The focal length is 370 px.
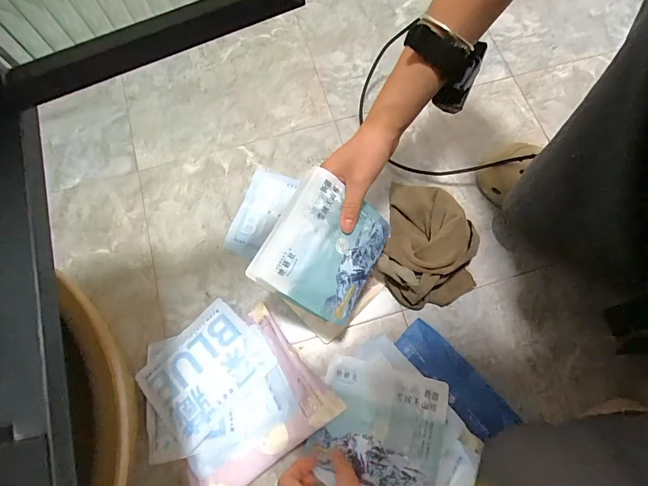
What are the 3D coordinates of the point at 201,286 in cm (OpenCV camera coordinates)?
(-16.1, 5.7, 48.9)

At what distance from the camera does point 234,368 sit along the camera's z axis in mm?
423

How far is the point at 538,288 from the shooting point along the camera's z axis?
0.49 meters

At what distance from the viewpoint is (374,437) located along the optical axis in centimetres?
38.2

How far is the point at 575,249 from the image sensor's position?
48.5 centimetres

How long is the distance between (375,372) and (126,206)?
1.332ft

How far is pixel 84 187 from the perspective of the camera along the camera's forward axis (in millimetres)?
532

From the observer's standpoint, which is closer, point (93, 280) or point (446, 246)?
point (446, 246)

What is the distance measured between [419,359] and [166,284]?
33.7cm

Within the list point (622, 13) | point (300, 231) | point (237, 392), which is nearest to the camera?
point (300, 231)

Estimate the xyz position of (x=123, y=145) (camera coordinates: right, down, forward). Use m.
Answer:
(-0.297, -0.145, 0.552)

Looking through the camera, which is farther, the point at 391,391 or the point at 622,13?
the point at 622,13

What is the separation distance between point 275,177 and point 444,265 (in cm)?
26.2

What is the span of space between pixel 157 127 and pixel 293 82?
21.7 cm

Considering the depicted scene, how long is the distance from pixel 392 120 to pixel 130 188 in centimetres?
38.7

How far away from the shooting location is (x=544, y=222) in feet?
1.60

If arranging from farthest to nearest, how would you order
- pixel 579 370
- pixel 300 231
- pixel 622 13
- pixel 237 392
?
pixel 622 13, pixel 579 370, pixel 237 392, pixel 300 231

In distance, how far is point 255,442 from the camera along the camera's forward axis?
39.8cm

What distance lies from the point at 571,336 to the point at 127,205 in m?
0.62

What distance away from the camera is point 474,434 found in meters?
0.41

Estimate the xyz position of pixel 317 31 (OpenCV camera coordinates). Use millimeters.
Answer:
(-11, -343, 604)

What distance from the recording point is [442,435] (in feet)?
1.24

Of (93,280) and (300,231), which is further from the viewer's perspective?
(93,280)
